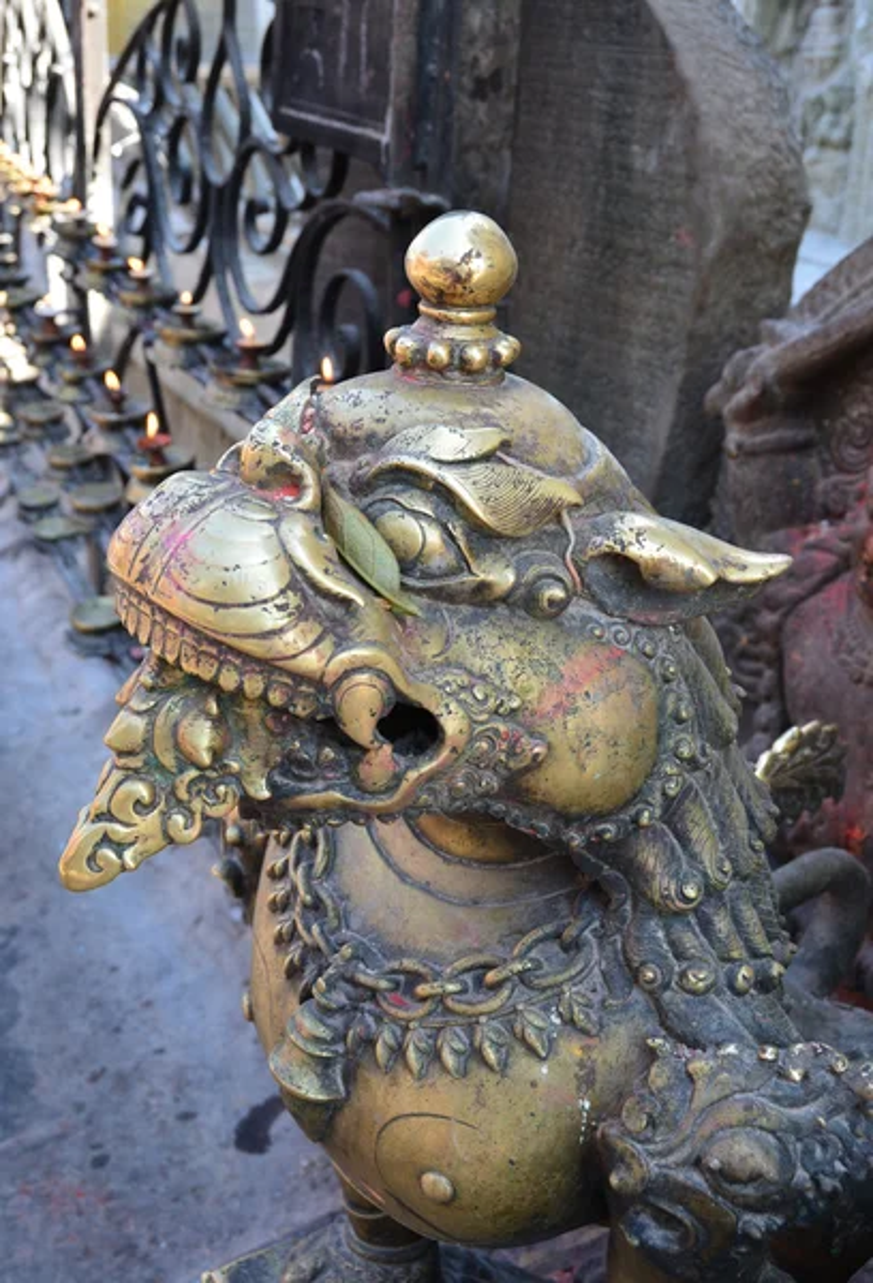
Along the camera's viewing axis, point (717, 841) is 1.229 metres out.
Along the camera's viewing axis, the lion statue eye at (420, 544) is 1.111 metres out.
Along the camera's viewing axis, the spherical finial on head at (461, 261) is 1.146 metres out.
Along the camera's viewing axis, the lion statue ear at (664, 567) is 1.141 metres out.
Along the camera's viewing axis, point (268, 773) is 1.124 metres out.
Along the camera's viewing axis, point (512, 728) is 1.127 metres out.
